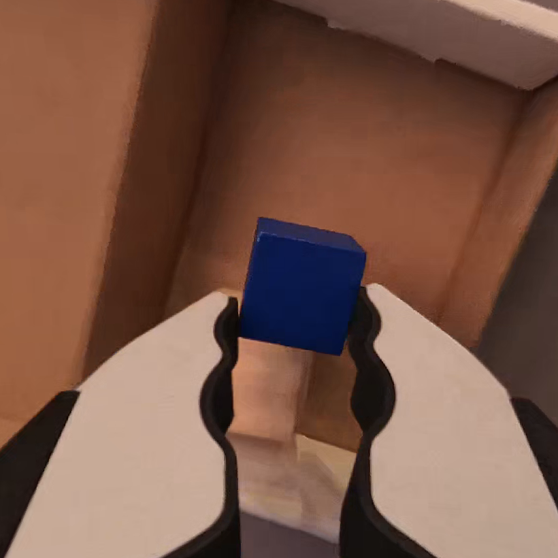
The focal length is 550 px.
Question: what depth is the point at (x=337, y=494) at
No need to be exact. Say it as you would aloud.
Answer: eighteen centimetres

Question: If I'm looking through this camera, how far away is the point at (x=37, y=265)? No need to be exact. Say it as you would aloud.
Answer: sixteen centimetres

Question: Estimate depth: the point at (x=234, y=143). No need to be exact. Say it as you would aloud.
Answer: twenty centimetres

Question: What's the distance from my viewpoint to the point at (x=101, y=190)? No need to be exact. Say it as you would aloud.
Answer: sixteen centimetres

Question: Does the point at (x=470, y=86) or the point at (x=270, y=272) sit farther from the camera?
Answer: the point at (x=470, y=86)

